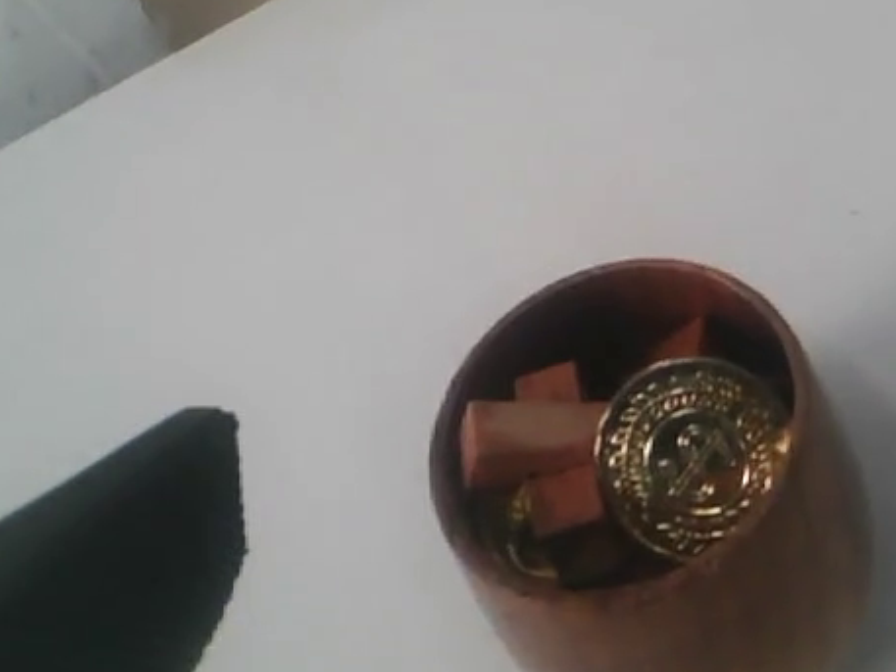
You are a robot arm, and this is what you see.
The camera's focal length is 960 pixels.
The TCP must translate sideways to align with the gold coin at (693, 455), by 0.6 in right.
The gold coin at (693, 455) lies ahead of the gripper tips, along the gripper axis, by 1.2 in.
